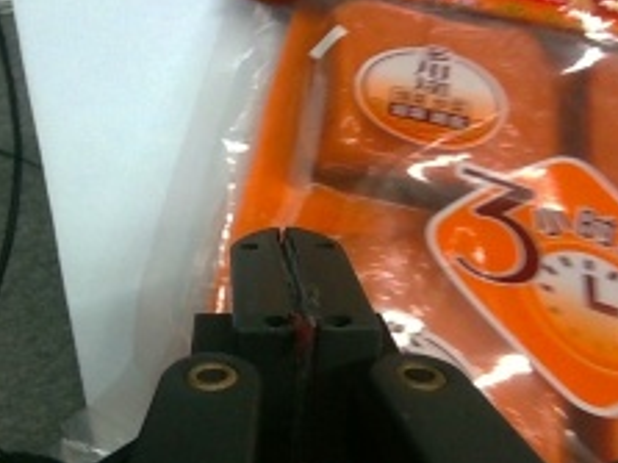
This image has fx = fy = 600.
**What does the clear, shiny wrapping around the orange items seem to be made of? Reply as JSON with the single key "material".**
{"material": "plastic"}

**How far is point (159, 361) from me, looking through this camera in inches? Round it. Digits only.**
5

**From where this photo was taken, how far away is point (142, 145) in inches? Round it. Digits only.**
6

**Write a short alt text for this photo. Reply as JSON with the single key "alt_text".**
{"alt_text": "A black gripper with closed jaws in front of shiny orange packaging on a white surface"}

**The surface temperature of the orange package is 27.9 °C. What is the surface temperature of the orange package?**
27.9 °C

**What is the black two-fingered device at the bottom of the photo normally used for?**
Gripping and holding objects

